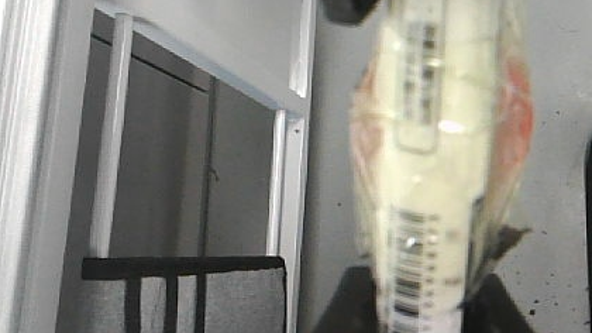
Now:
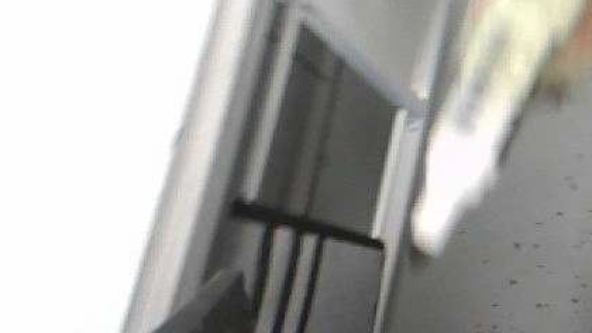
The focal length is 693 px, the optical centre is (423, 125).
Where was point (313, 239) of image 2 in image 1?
[192, 278]
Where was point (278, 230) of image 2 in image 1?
[144, 281]
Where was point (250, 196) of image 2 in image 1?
[103, 250]
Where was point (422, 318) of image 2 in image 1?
hidden
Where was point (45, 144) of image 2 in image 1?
out of view
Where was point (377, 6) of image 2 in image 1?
[229, 5]
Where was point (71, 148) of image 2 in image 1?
out of view
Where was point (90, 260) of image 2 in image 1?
out of view
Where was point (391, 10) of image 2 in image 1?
[247, 7]
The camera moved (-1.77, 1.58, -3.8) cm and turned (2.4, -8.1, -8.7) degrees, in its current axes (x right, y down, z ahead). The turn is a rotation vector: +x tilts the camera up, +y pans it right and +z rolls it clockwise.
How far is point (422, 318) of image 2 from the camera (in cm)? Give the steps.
In image 1: hidden, so can't triangulate
Estimated depth ≈ 107.3 cm
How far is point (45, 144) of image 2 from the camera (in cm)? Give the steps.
In image 1: out of view, so can't triangulate
Estimated depth ≈ 27.7 cm
